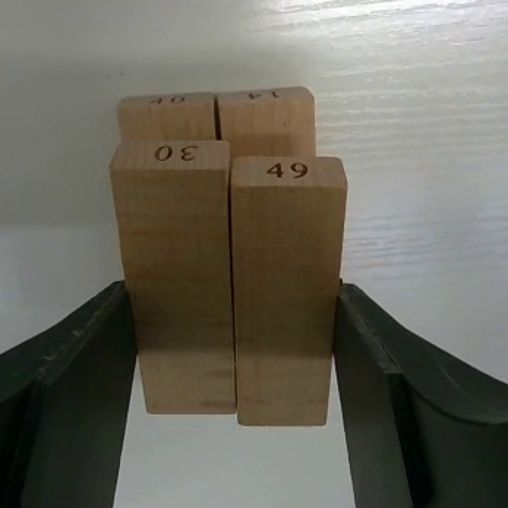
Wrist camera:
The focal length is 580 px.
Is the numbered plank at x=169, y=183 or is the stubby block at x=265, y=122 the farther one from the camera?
The stubby block, I'd say.
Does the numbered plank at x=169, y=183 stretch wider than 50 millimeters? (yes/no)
No.
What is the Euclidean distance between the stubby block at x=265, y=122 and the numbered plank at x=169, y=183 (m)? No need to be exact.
It comes to 0.04 meters.
